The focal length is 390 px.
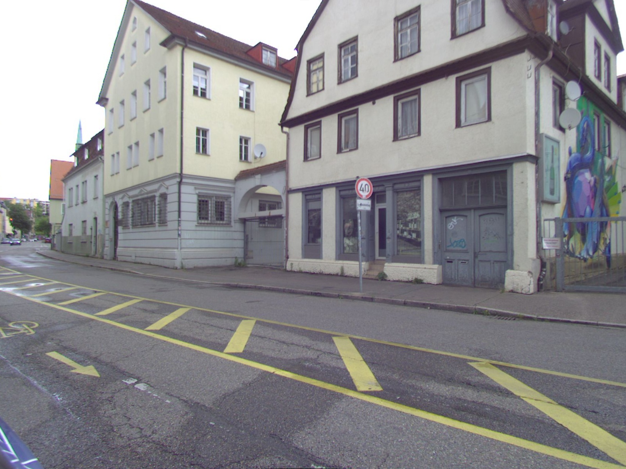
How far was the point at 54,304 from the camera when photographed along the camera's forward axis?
29.6ft

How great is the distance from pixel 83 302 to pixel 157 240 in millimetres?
11841

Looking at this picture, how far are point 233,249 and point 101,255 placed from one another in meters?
12.8

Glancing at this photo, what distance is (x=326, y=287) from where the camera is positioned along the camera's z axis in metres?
12.4

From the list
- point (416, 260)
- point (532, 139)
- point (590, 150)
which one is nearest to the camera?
point (532, 139)

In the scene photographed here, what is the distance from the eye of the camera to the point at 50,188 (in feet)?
178

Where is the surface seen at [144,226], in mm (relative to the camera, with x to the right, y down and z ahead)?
(-9474, -432, 21810)

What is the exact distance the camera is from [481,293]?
1050 cm

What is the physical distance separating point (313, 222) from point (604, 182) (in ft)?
38.0

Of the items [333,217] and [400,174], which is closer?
[400,174]

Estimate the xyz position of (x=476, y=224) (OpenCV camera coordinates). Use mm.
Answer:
(4890, -276, 11788)

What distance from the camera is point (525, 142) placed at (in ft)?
34.8

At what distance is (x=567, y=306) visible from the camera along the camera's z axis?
28.9 feet

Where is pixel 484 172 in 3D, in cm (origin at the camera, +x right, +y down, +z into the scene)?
(500, -177, 1149)

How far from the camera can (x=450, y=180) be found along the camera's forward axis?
42.6ft

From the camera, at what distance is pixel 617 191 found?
16.8 m

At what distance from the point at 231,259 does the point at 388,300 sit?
12.6 m

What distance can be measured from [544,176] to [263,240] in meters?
14.8

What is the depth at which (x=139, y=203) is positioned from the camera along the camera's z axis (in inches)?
884

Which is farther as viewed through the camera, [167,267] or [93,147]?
[93,147]

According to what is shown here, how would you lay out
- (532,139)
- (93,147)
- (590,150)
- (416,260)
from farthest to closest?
(93,147), (590,150), (416,260), (532,139)

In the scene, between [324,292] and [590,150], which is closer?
[324,292]

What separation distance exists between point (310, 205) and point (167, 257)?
7818 millimetres
